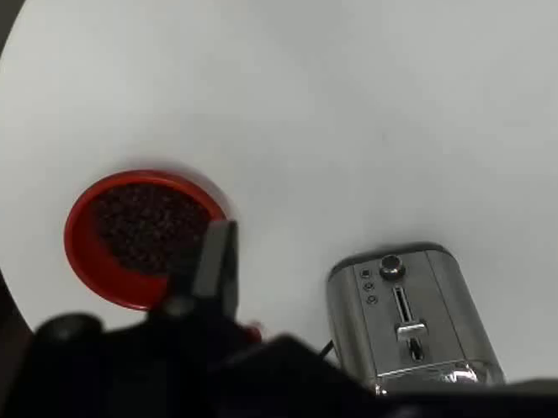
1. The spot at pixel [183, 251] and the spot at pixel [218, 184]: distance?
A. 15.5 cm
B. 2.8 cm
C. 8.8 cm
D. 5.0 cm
C
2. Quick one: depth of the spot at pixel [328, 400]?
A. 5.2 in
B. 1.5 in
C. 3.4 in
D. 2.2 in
C
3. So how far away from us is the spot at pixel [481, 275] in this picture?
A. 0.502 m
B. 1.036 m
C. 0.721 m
C
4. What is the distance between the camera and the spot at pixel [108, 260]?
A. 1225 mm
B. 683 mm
B
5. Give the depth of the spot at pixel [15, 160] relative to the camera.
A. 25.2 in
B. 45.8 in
A
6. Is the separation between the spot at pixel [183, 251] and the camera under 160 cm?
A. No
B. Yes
B
